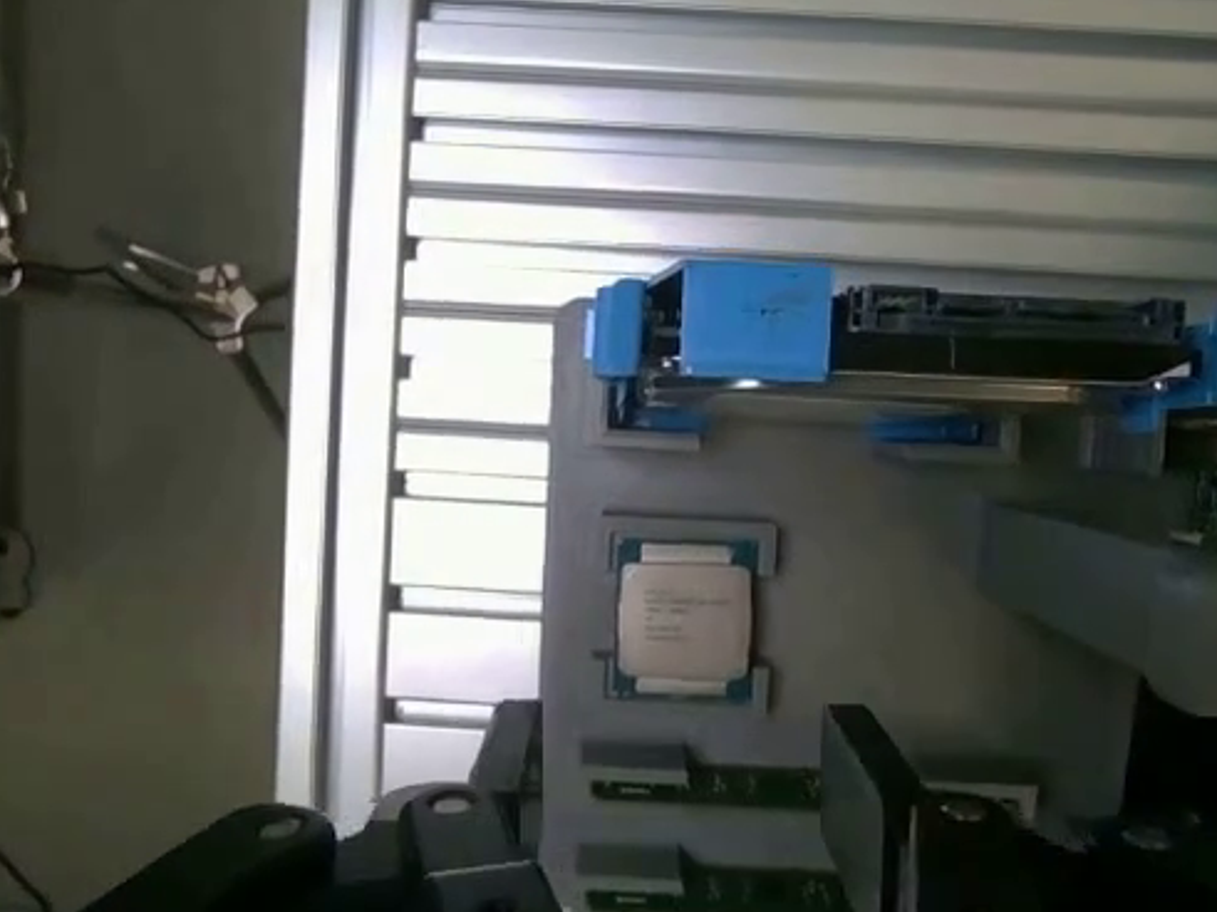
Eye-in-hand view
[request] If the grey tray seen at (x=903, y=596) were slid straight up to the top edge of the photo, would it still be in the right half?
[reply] Yes
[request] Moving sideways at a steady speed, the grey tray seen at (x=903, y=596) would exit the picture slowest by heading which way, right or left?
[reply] Left
